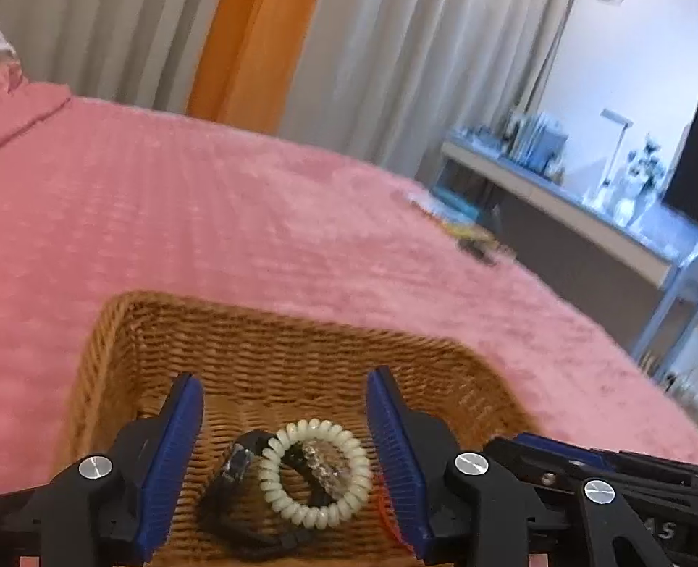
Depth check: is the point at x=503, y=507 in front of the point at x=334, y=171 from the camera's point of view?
Yes
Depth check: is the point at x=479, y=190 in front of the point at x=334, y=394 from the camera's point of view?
No
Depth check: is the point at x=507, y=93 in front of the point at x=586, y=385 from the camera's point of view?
No
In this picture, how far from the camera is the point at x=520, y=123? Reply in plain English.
The point at x=520, y=123 lies at roughly 2174 mm from the camera.
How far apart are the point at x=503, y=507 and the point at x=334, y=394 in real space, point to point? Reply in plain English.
The point at x=334, y=394 lies at a distance from the point at x=503, y=507 of about 250 mm.
